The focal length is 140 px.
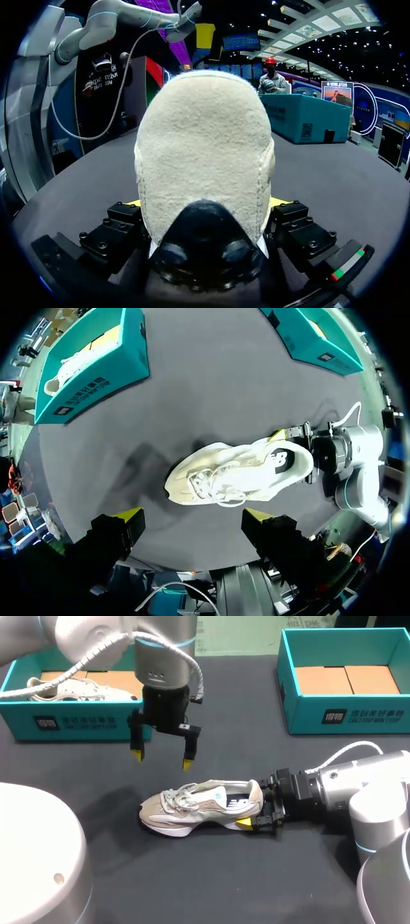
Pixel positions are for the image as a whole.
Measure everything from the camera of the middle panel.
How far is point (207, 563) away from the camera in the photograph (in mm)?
349

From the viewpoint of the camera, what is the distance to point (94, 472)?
1.006 ft

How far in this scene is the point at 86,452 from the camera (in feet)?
0.975

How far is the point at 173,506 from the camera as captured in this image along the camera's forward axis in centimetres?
31.3

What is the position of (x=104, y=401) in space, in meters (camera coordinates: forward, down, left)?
(0.271, -0.161, 0.254)

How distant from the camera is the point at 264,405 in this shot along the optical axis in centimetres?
26.7

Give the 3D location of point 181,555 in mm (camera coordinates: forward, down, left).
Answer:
(344, 289, 56)

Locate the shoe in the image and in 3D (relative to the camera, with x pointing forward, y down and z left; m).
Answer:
(237,471), at (0.202, 0.016, -0.058)

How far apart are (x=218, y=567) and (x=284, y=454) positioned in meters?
0.406

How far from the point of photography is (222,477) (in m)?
0.207

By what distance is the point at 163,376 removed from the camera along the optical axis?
0.261m

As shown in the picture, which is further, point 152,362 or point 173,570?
point 173,570

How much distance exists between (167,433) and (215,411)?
0.114 m

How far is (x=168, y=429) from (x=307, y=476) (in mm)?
326

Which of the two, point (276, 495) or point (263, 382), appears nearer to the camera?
point (263, 382)

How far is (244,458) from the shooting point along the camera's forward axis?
0.202 metres

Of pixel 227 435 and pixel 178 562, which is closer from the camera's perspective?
pixel 227 435

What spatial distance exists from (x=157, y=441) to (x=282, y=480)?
0.271 metres
